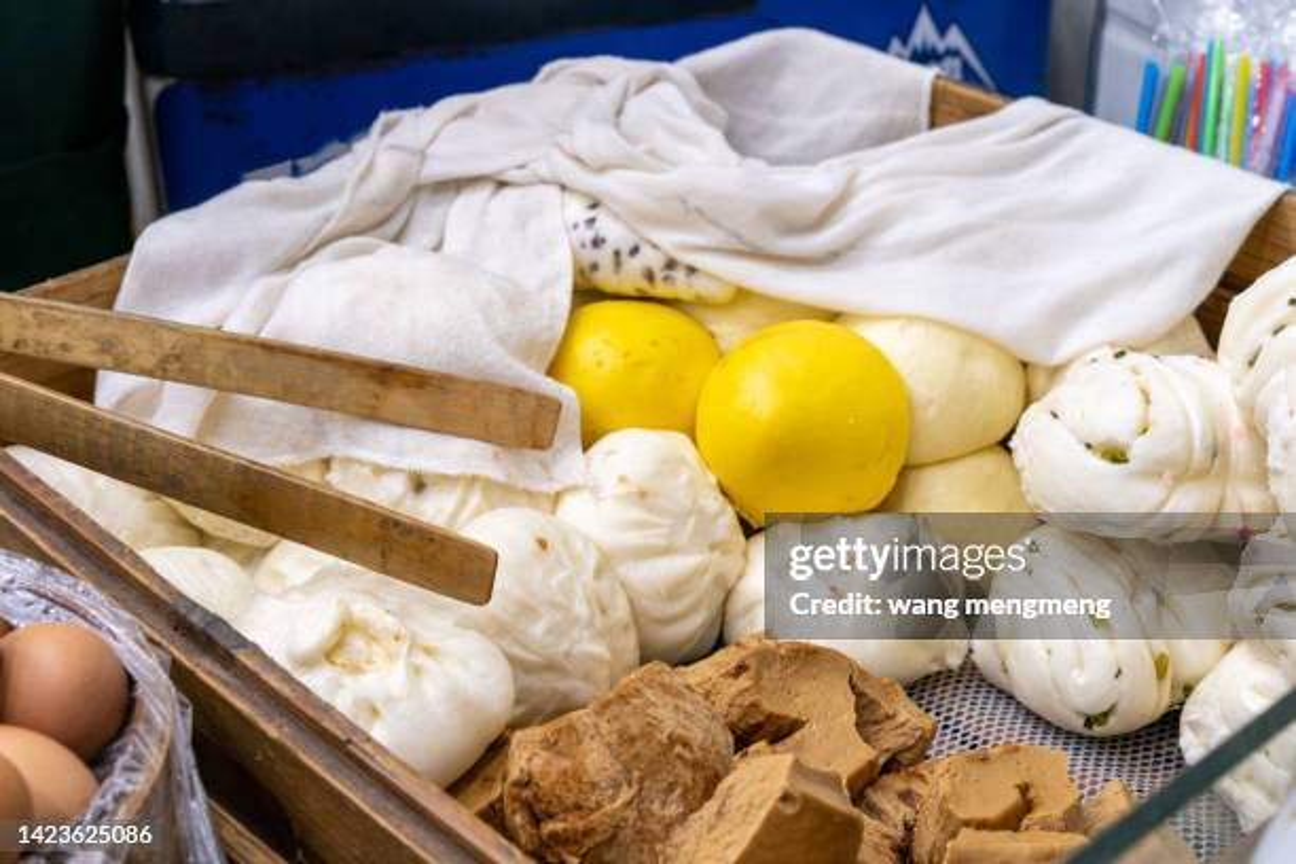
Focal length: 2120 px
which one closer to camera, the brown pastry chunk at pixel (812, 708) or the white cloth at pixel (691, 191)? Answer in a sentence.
That would be the brown pastry chunk.
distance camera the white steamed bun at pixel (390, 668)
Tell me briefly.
Around 30.7 inches.
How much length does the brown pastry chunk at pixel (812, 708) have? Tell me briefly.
Roughly 3.7 inches at its longest.
